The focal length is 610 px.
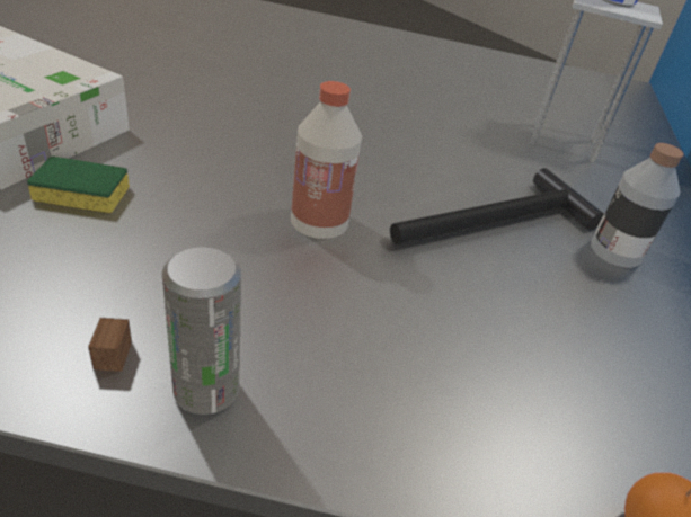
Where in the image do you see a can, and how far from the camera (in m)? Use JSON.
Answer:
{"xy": [203, 328], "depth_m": 0.425}

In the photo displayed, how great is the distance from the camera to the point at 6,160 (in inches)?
26.59

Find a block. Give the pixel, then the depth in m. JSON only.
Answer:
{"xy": [109, 344], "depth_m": 0.500}

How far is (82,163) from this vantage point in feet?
2.290

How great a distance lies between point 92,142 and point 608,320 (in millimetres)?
640

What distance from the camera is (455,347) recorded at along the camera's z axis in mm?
582

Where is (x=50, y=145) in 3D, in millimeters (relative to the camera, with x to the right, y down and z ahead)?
(-336, -128, 718)

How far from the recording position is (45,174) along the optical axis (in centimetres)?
67.4

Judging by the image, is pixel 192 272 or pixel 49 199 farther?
pixel 49 199

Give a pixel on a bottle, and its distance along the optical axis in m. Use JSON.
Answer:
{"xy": [326, 165], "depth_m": 0.630}

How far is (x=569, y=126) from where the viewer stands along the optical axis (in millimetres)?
1012

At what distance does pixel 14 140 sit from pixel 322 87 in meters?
0.341

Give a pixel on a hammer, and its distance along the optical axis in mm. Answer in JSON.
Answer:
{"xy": [503, 212], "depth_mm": 742}

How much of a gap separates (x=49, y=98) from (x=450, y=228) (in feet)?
1.559

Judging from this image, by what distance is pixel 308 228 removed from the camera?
68.3 cm

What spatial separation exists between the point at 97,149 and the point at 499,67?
0.767 meters

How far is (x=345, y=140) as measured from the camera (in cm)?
62.2

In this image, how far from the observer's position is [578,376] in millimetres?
571

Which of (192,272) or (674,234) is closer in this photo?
(192,272)

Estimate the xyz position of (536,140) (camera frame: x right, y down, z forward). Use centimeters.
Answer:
(29.3, -18.1, 93.5)
